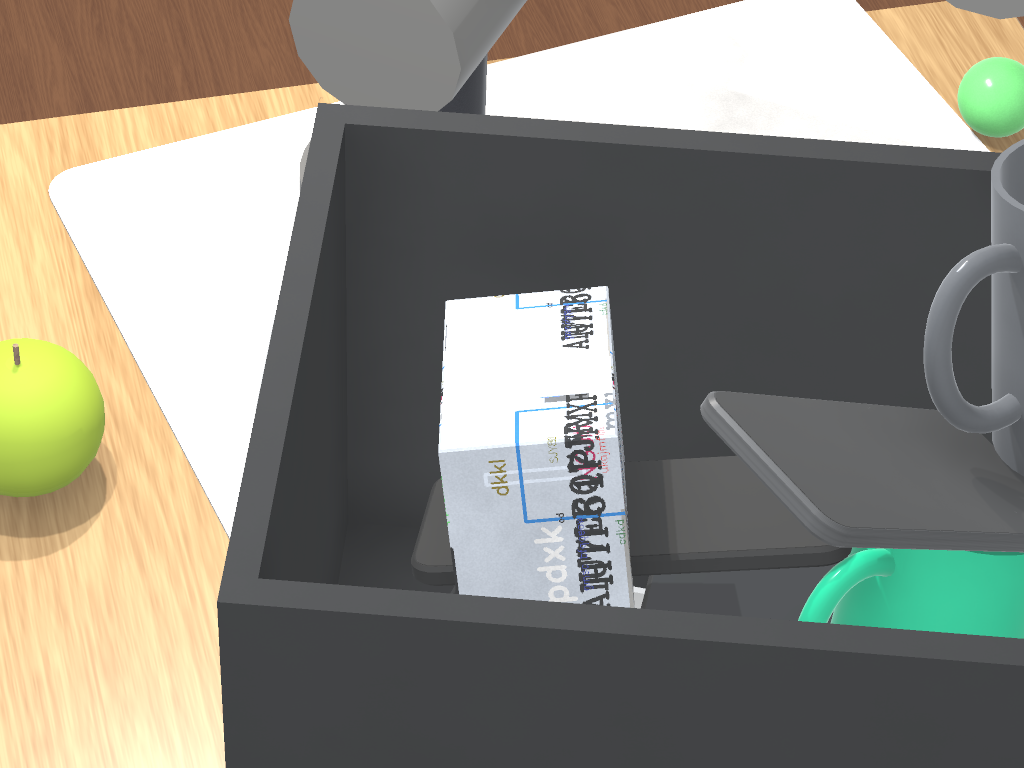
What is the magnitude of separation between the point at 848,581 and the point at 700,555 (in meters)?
0.05

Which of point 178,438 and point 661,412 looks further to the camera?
point 178,438

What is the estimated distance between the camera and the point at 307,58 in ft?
4.37

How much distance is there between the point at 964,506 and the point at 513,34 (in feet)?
6.45

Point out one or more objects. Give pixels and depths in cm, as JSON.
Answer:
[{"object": "box", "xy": [534, 449], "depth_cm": 103.2}, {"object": "ball", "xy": [993, 97], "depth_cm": 146.7}]

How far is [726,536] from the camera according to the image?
3.548ft

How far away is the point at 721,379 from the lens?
1.21 meters

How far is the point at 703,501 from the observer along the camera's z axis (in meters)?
1.11

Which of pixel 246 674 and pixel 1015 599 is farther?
pixel 1015 599

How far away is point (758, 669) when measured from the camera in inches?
37.55

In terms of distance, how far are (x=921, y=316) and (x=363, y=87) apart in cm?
29.4

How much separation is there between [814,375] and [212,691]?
27.6 cm

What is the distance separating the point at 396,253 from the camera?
117.5 centimetres

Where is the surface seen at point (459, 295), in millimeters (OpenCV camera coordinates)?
(-21, -35, 1187)

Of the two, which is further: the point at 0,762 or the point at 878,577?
the point at 0,762

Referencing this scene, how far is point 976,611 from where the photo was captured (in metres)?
1.08

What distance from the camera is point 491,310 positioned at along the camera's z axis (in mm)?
1128

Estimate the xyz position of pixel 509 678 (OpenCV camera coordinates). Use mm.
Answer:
(-1, 95, 966)
